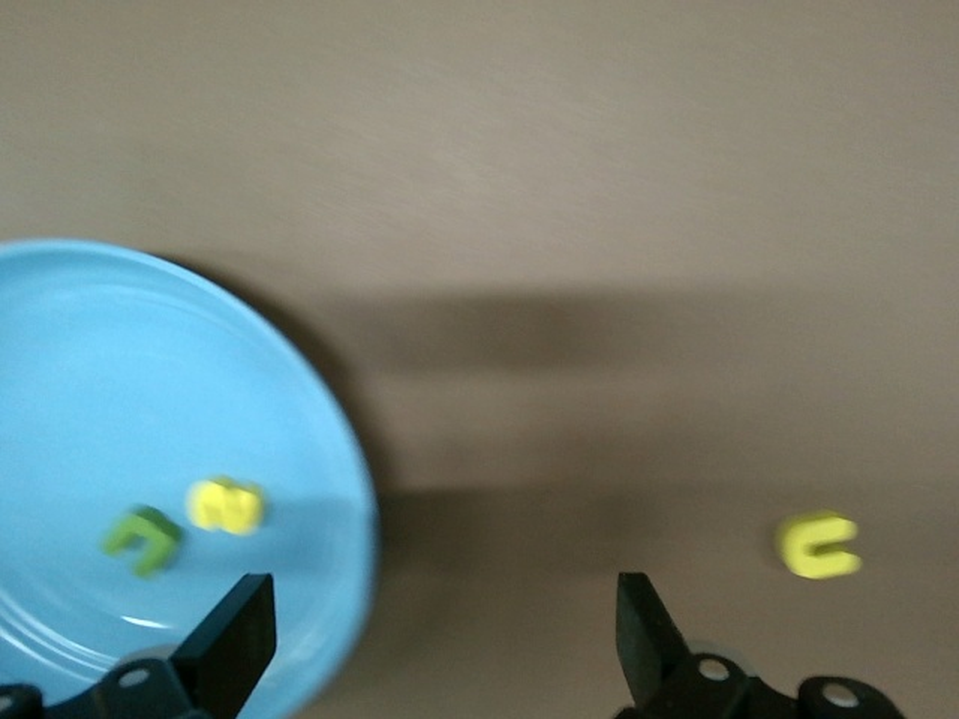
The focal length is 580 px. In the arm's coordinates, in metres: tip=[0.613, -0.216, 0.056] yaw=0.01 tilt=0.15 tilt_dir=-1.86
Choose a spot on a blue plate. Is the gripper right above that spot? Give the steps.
Blue plate: at (147, 385)
Where the gripper would land: (464, 488)
Gap right in the image ≈ -0.118 m
Gap up in the image ≈ 0.044 m
Image right, in the arm's axes = (cos(yaw), sin(yaw)) = (cos(0.01), sin(0.01)) = (1.000, 0.010)
Image up, in the arm's axes = (-sin(yaw), cos(yaw)) = (-0.010, 1.000)
Move = gap right * image right + gap up * image up = -0.118 * (1.000, 0.010) + 0.044 * (-0.010, 1.000) = (-0.118, 0.043) m
New position = tip + move = (0.613, -0.216) + (-0.118, 0.043) = (0.495, -0.173) m
Length of the move = sqrt((-0.118)^2 + 0.043^2) = 0.126 m
Lined up (within 0.02 m)? 0.126 >= 0.02, so no
